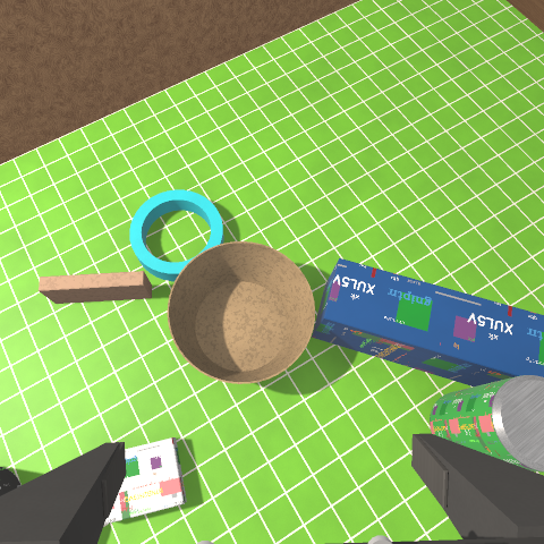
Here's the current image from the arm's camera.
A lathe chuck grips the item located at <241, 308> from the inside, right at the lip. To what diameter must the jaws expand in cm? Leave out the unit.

13.2

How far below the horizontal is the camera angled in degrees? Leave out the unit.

69

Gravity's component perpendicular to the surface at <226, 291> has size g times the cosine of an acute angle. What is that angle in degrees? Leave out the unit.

1

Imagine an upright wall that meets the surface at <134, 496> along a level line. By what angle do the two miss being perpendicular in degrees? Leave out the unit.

0

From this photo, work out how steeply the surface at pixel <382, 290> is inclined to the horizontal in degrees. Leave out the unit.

0

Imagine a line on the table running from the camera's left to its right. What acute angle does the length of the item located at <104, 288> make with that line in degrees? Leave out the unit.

5

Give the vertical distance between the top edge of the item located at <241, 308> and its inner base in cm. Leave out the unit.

6.1

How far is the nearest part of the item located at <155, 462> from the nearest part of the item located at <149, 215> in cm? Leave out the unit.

16.0

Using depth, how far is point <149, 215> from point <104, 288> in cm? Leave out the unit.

10.1

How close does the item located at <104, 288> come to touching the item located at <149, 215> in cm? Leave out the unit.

1.1

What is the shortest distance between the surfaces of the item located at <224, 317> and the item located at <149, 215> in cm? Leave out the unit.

1.6

